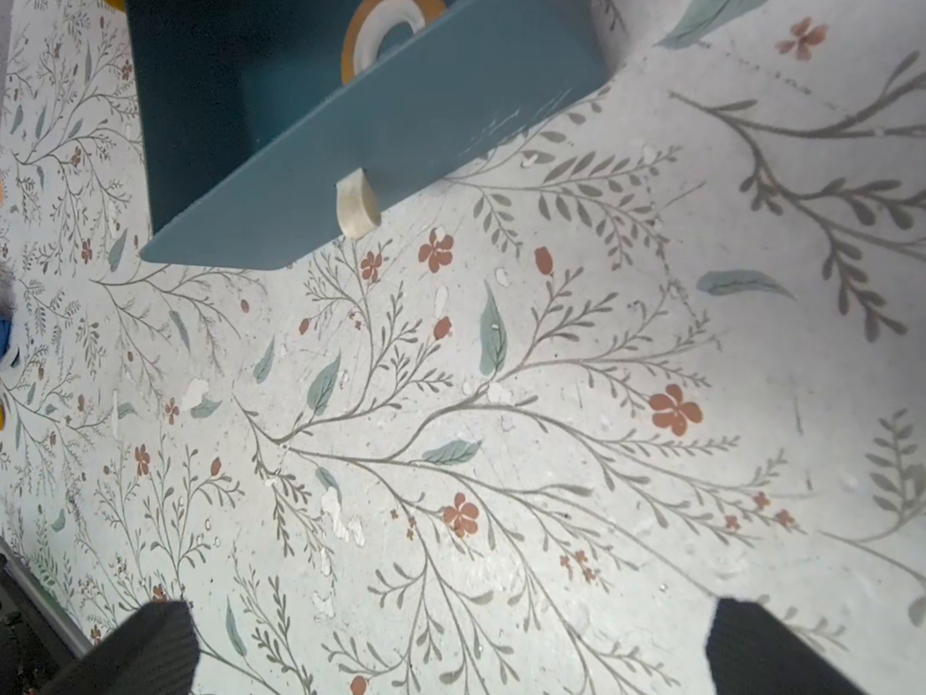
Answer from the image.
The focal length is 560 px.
Say how the jaws should travel, in their own frame, to arrive at the pale tab handle.
It's 3.7 cm left, 3.4 cm up and 13.8 cm forward.

